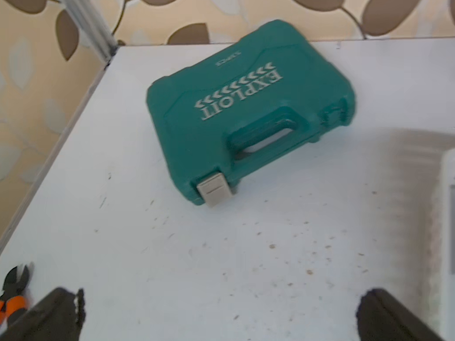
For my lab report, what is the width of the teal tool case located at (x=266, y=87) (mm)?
238 millimeters
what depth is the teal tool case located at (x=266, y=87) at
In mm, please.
386 millimeters
